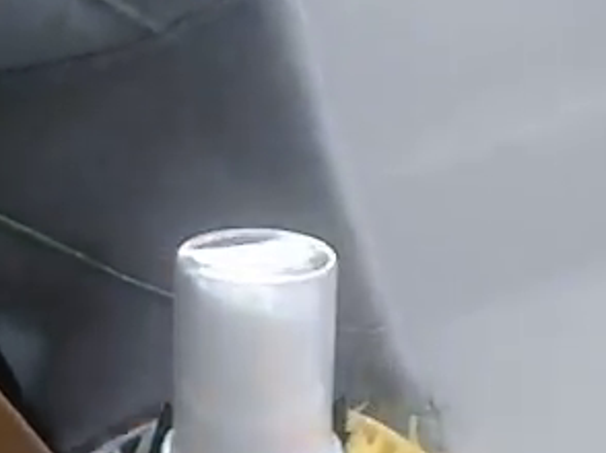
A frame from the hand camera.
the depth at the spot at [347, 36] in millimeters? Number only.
1651
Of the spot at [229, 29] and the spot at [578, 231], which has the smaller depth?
spot at [229, 29]
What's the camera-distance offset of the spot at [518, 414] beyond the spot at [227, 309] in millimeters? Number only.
1006
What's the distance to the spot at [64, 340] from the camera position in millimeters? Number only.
501
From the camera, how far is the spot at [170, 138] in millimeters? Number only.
427
